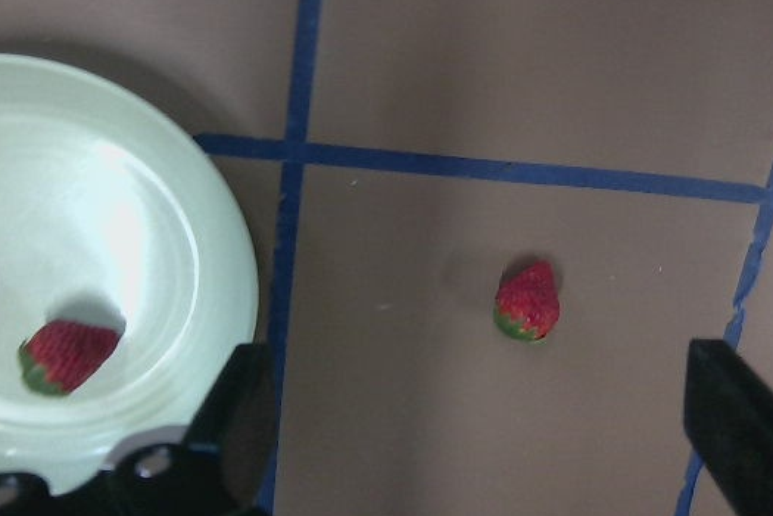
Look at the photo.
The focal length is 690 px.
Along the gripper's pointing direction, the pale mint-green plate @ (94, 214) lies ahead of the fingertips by 5.6 inches.
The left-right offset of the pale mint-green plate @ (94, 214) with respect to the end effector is 6.4 inches left.
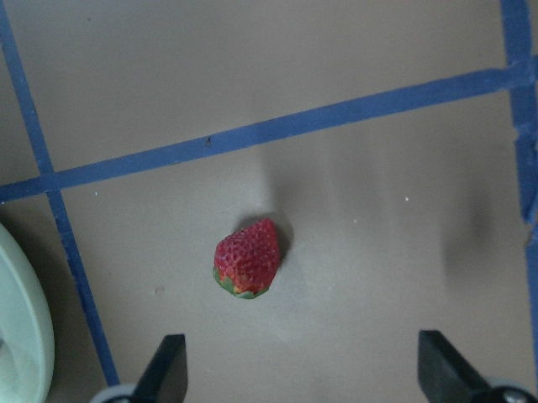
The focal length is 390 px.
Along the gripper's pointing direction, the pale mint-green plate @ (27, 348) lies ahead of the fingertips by 2.9 inches.
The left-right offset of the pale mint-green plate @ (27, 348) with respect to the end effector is 6.4 inches left.
